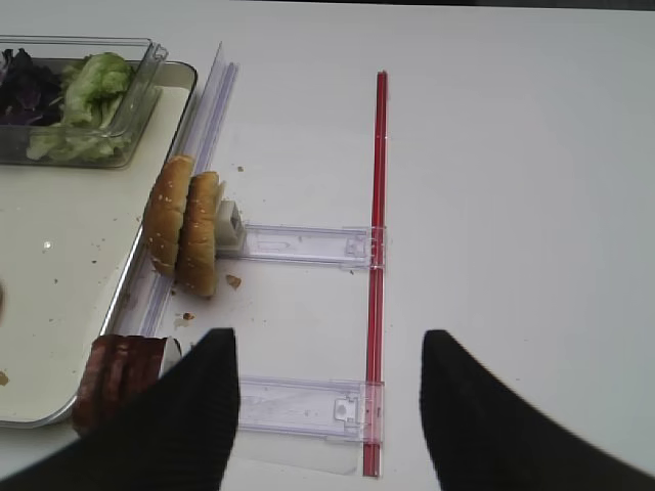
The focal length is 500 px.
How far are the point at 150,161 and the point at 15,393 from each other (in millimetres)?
220

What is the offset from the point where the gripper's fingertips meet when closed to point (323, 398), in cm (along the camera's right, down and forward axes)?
(-0.4, 7.9, 21.4)

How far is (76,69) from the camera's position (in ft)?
1.64

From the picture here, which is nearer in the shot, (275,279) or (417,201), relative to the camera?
(275,279)

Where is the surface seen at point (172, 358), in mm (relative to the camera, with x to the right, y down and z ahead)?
(-95, 77, 302)

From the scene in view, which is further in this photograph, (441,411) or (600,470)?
(441,411)

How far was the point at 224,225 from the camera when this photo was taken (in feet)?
1.23

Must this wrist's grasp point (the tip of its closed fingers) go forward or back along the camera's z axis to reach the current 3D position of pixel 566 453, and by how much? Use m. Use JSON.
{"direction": "back", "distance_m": 0.050}

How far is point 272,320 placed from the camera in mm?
368

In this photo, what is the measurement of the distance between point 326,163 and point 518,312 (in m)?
0.21

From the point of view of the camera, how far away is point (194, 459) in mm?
88

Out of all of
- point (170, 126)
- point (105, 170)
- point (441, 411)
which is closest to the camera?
point (441, 411)

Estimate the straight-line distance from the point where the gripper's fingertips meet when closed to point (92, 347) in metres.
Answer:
0.22

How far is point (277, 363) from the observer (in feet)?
1.14

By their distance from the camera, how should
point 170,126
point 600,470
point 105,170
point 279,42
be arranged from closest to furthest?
point 600,470 → point 105,170 → point 170,126 → point 279,42

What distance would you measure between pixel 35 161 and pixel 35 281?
13.1 centimetres

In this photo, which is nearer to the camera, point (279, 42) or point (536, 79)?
point (536, 79)

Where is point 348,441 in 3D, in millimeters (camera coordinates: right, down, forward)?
(11, 134, 317)

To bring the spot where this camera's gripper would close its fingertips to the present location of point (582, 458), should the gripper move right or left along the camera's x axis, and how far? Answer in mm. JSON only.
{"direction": "right", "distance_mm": 34}

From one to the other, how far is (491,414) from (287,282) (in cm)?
31.3

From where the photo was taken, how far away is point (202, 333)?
0.36m

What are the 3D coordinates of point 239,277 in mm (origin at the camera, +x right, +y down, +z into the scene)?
(-71, 37, 391)

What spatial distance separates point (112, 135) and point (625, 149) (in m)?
0.47

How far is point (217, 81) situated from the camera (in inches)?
21.06

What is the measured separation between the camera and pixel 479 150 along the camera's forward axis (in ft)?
1.54

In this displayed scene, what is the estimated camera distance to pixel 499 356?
13.78 inches

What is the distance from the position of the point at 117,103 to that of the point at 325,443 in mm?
352
